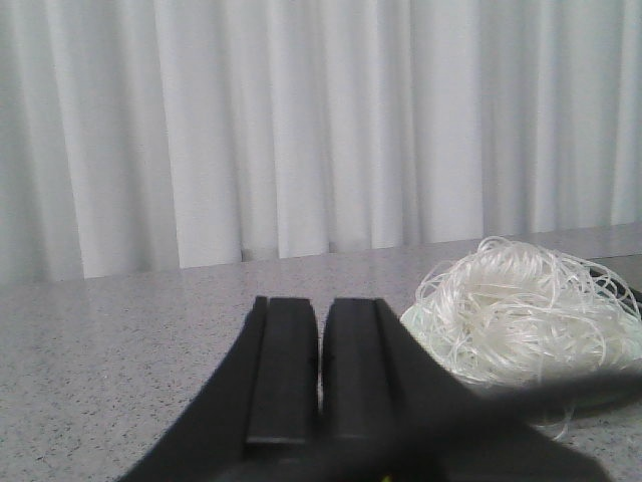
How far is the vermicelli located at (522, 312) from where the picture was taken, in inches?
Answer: 12.7
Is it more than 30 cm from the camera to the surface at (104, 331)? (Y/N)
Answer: Y
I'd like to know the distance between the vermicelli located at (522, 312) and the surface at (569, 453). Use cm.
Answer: 27.9
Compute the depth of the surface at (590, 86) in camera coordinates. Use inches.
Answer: 30.3
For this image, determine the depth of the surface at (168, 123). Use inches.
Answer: 26.3
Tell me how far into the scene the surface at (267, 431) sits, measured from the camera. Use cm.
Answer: 7.2
